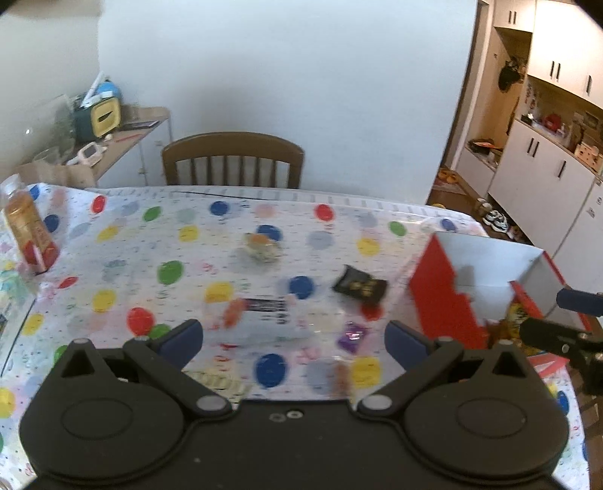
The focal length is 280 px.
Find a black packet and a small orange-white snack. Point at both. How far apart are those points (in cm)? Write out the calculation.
Black packet: at (360, 287), depth ≈ 39.2 cm
Small orange-white snack: at (261, 248), depth ≈ 42.8 cm
Offset across the image ≈ 15.5 cm
Depth offset = 42.8 - 39.2 = 3.6 cm
Straight-line distance = √(offset across the image² + depth offset²) = √(15.5² + 3.6²) = 15.9 cm
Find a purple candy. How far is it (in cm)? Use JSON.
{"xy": [352, 333], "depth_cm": 35.9}
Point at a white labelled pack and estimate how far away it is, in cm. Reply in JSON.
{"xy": [264, 317], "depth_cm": 32.5}
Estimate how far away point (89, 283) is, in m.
0.365
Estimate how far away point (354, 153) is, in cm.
120.0
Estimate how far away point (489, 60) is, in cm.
179.2
